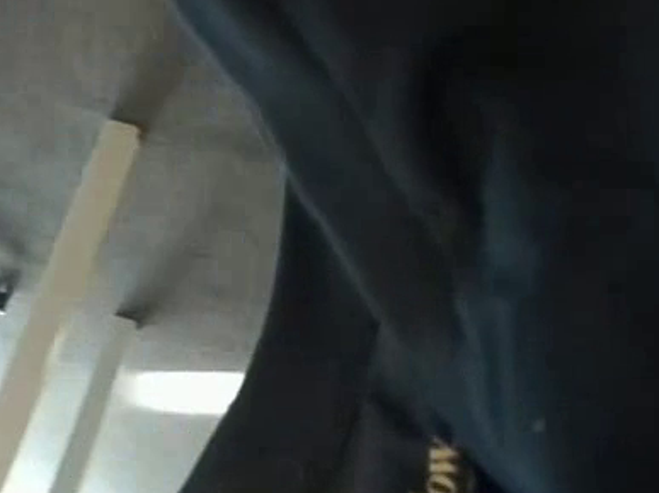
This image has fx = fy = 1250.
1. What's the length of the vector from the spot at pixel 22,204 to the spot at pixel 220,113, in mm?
That's roughly 736 millimeters.
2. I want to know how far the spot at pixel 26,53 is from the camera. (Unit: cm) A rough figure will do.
250 centimeters or so.
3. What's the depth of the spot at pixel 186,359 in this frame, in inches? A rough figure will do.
Approximately 137 inches.
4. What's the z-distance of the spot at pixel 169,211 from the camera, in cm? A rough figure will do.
Maybe 286 centimeters.
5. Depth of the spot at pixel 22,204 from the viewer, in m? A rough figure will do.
It's 3.00 meters away.
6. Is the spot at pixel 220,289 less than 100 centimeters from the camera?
No.
